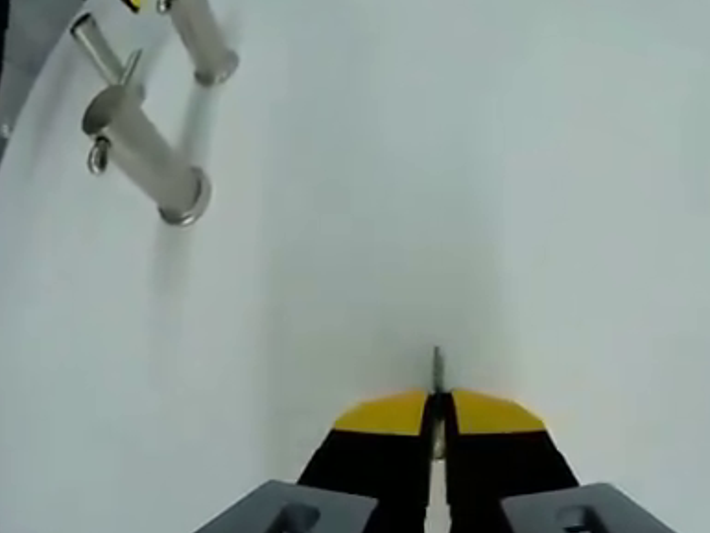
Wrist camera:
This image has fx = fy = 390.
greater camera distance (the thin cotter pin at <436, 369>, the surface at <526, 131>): the surface at <526, 131>
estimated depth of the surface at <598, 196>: 5.4in
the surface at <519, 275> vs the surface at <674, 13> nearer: the surface at <519, 275>
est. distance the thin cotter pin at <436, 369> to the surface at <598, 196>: 3.8in
